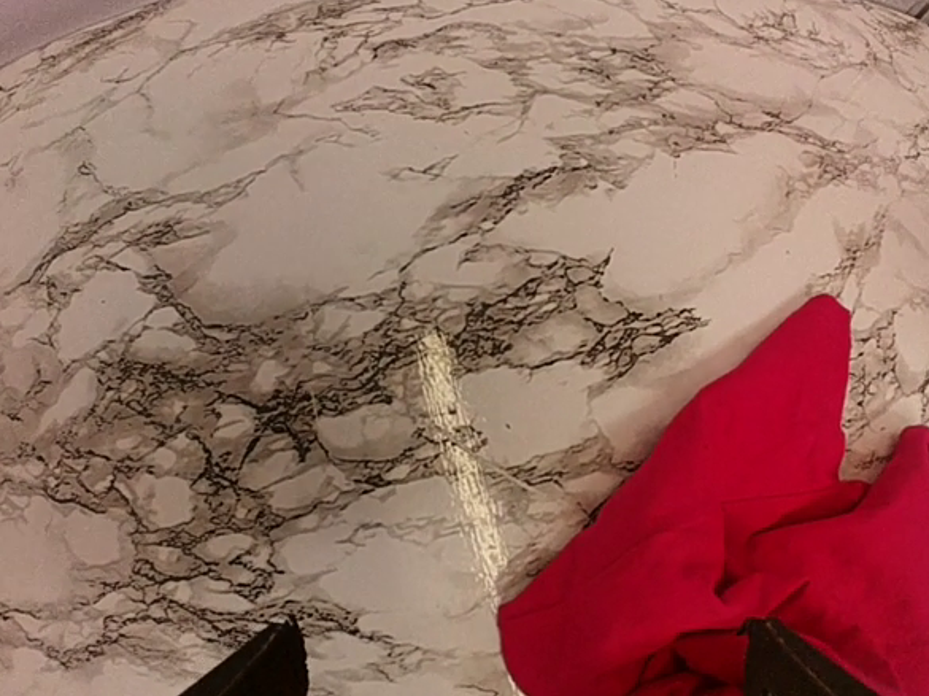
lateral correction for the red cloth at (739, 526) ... Right
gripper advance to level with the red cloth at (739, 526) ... 0.108 m
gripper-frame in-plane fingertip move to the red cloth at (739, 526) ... 0.096 m right, then 0.062 m down
